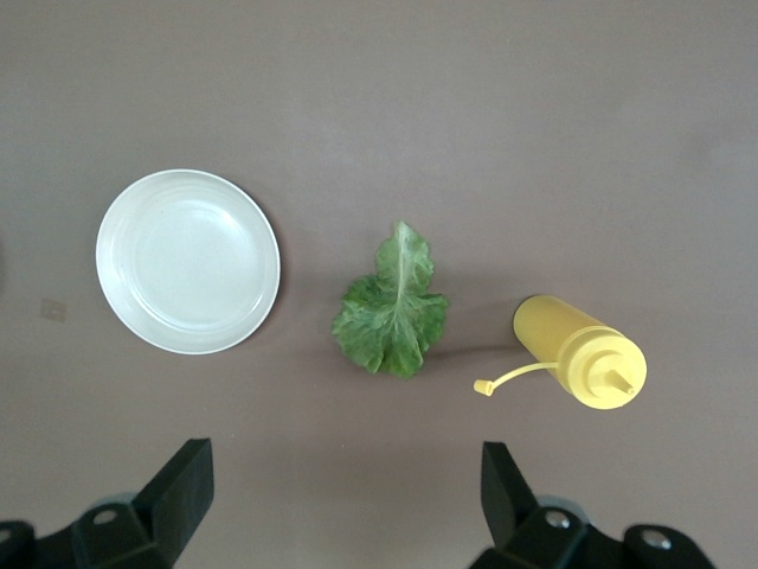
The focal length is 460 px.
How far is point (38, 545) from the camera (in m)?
0.10
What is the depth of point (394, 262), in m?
0.50
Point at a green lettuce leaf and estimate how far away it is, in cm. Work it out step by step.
Pixel: (391, 320)
Edges: (360, 364), (430, 259)
Size in the image = √((430 − 360)² + (364 − 259)²) = 126 px
True size ≈ 13.9 cm
Distance from the camera = focal length × true size ÷ size in the image = 460 × 13.9 ÷ 126 = 50.7 cm
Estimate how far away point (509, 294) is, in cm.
51.0
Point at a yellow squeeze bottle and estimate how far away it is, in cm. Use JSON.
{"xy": [593, 360], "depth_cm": 34.7}
